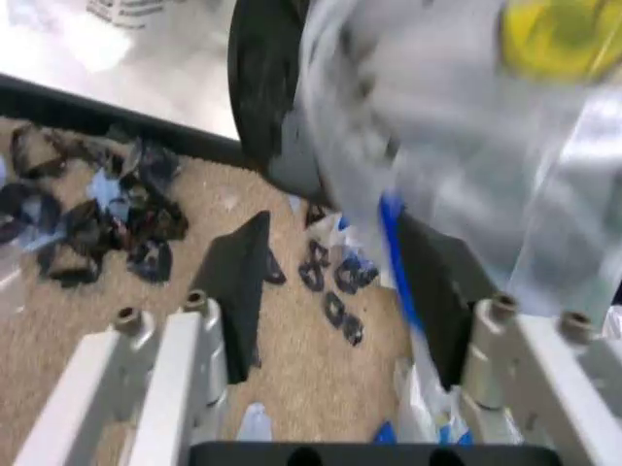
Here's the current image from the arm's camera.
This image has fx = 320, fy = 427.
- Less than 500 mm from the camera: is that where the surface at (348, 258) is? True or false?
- False.
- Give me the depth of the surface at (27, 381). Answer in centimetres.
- 32.4 cm.
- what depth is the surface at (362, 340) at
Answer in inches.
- 25.8 in.
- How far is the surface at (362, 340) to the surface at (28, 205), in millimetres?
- 558 mm.
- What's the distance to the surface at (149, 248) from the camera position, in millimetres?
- 445 mm.
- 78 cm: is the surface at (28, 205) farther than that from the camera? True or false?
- False.
